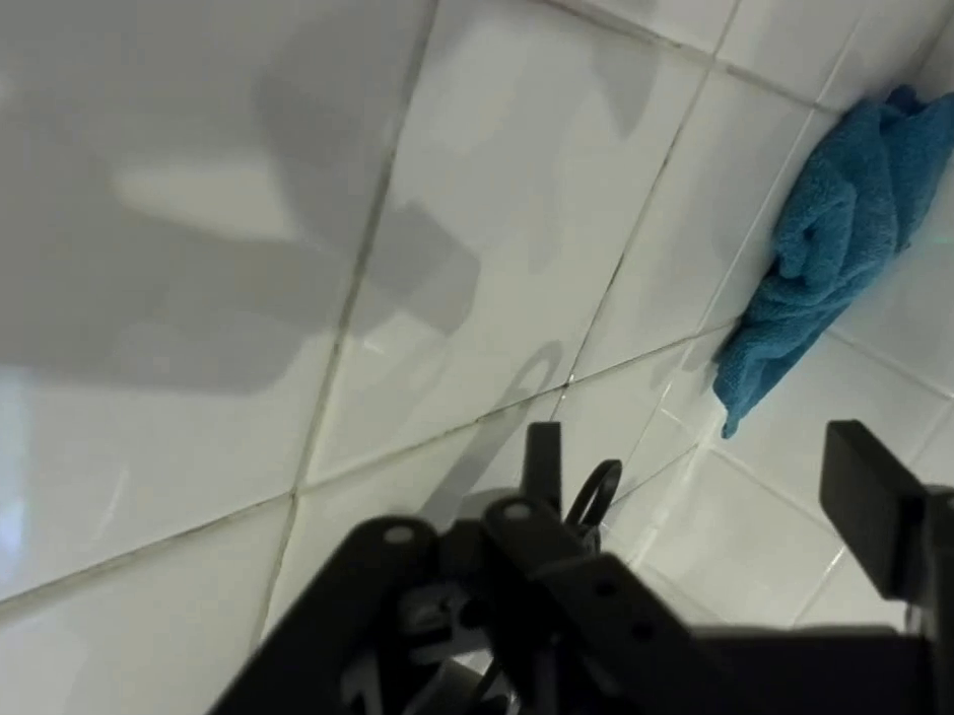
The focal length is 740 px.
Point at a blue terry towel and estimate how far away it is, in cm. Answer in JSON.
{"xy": [855, 211], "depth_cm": 35.1}
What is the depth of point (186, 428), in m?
0.13
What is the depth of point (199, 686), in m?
0.18
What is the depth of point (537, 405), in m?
0.25
